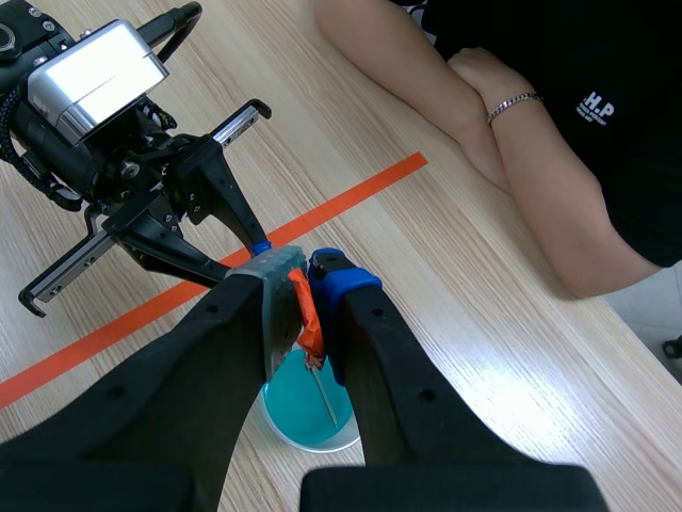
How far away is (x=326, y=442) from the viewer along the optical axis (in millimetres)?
349

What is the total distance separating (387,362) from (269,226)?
387 millimetres

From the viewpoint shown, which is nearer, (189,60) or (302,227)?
(302,227)

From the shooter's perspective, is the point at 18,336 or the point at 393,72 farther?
the point at 393,72

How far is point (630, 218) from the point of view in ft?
1.308

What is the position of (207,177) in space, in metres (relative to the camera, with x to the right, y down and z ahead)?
(-0.077, -0.042, 0.229)

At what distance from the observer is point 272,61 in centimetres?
53.4

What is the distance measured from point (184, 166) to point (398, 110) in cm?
36.9

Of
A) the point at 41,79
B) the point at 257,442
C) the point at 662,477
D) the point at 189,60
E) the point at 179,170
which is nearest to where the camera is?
the point at 41,79

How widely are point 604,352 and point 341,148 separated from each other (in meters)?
0.377

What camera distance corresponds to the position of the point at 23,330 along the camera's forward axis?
374 millimetres

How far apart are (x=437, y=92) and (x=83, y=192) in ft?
1.311

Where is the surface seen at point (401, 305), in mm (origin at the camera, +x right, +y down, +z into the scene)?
(56, 54, 440)

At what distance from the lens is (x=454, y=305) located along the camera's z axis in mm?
449

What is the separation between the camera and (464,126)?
499 mm

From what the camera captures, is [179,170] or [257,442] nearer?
[179,170]

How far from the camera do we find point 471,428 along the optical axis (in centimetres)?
6.1

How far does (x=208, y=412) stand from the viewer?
3.17 inches

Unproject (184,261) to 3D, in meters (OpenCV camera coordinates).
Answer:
(-0.086, 0.004, 0.219)

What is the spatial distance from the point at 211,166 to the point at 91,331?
0.828 ft

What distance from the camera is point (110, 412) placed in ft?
0.196

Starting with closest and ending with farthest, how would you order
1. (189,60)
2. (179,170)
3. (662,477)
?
(179,170), (662,477), (189,60)

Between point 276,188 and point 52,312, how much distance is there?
0.813 feet
